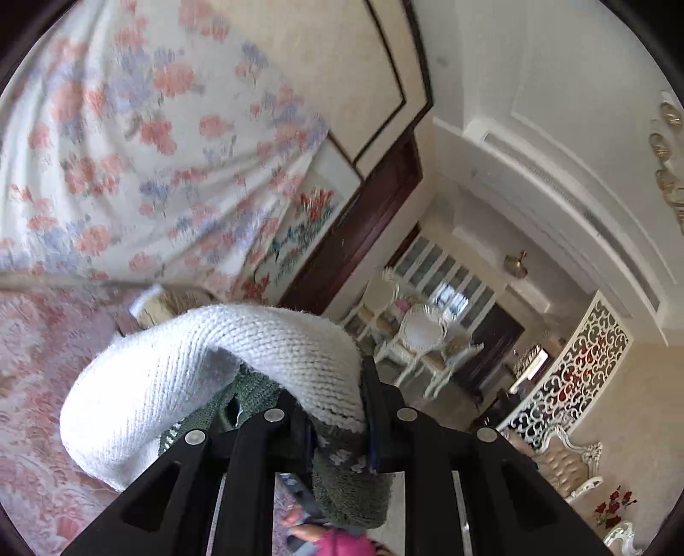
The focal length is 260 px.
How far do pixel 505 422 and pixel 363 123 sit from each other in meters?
3.00

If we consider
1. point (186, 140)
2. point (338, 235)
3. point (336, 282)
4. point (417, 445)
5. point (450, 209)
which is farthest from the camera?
point (450, 209)

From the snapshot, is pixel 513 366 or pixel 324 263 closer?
pixel 324 263

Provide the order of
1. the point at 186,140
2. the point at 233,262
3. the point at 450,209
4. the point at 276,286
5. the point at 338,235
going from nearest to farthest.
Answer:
the point at 186,140, the point at 233,262, the point at 276,286, the point at 338,235, the point at 450,209

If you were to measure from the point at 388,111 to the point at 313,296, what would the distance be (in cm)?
173.5

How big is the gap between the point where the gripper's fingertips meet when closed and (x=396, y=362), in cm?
311.2

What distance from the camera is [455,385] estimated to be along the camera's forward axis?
13.726 feet

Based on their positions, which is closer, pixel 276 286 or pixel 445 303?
pixel 276 286

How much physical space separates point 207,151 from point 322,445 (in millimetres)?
897

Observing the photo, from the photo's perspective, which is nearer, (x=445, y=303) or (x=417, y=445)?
(x=417, y=445)

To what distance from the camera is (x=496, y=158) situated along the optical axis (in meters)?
1.61

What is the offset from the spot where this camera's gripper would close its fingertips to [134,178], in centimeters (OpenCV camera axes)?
(-59.0, -37.3, 41.0)

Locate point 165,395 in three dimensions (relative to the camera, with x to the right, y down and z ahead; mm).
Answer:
(-75, 44, 91)

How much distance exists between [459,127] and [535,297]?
3171mm

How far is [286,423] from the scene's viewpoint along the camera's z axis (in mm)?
80

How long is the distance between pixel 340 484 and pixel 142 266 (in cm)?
96.9

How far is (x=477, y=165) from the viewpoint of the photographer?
74.46 inches

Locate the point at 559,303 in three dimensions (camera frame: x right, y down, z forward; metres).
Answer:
(3.477, 0.132, 3.060)

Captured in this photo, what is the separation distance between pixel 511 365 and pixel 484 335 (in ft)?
2.72

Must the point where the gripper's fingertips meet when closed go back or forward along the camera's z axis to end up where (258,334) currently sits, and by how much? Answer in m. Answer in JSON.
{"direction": "back", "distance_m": 0.039}

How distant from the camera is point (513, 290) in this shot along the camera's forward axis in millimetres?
3716

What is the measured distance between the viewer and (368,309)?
3.32 m

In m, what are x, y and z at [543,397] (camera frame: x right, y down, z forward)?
(2.111, 1.048, 1.951)

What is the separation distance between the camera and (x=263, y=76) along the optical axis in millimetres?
613

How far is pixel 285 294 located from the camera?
1.88m

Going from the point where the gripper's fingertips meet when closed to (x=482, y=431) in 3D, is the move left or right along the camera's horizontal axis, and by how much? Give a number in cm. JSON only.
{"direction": "right", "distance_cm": 4.6}

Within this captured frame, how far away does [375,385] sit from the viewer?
9.5 centimetres
